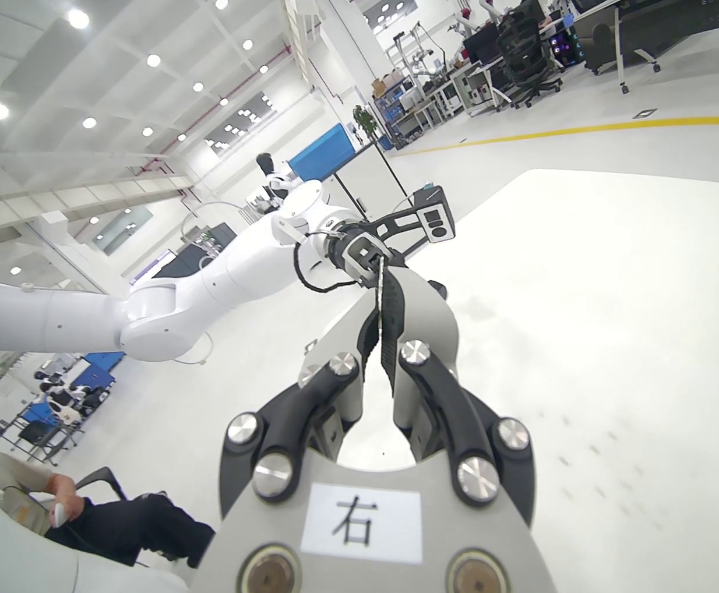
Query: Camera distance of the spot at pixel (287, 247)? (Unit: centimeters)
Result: 41.1 cm
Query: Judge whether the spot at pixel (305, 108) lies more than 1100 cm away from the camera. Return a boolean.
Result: false
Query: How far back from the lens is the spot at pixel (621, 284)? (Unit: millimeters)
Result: 280 mm
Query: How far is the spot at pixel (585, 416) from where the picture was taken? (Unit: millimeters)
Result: 224 mm
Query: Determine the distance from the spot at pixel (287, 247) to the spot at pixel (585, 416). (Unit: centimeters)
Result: 39.1 cm
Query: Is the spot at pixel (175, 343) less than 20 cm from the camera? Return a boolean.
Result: false
